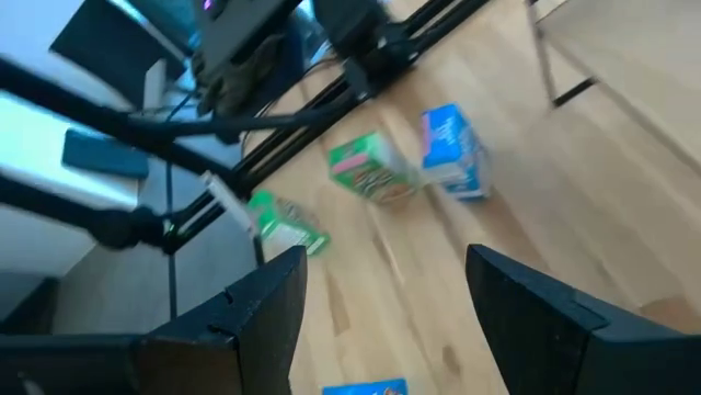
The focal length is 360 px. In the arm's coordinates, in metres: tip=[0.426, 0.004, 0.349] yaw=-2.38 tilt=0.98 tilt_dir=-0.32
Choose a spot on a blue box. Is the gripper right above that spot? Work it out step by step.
Blue box: pixel (456, 160)
Where the gripper would land: (560, 341)
Error right in the image ~ -0.044 m
Error up in the image ~ 0.169 m
Image right, in the arm's axes = (cos(yaw), sin(yaw)) = (cos(-2.38), sin(-2.38)) = (-0.724, -0.690)
Image up, in the arm's axes = (-sin(yaw), cos(yaw)) = (0.690, -0.724)
Move = error right * image right + error up * image up = -0.044 * (-0.724, -0.690) + 0.169 * (0.690, -0.724) = (0.148, -0.092) m
Goal = tip + move = (0.426, 0.004) + (0.148, -0.092) = (0.574, -0.088) m
Length of the move = sqrt(0.148**2 + (-0.092)**2) = 0.174 m
Lined up (within 0.02 m)? 0.174 >= 0.02, so no
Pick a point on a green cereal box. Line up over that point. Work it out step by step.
Green cereal box: pixel (370, 169)
Where the gripper would land: (560, 341)
Error right in the image ~ -0.159 m
Error up in the image ~ 0.204 m
Image right, in the arm's axes = (cos(yaw), sin(yaw)) = (cos(-2.38), sin(-2.38)) = (-0.724, -0.690)
Image up, in the arm's axes = (-sin(yaw), cos(yaw)) = (0.690, -0.724)
Move = error right * image right + error up * image up = -0.159 * (-0.724, -0.690) + 0.204 * (0.690, -0.724) = (0.256, -0.038) m
Goal = tip + move = (0.426, 0.004) + (0.256, -0.038) = (0.682, -0.034) m
Length of the move = sqrt(0.256**2 + (-0.038)**2) = 0.259 m
Lined up to begin with (within 0.02 m)? 0.259 >= 0.02, so no
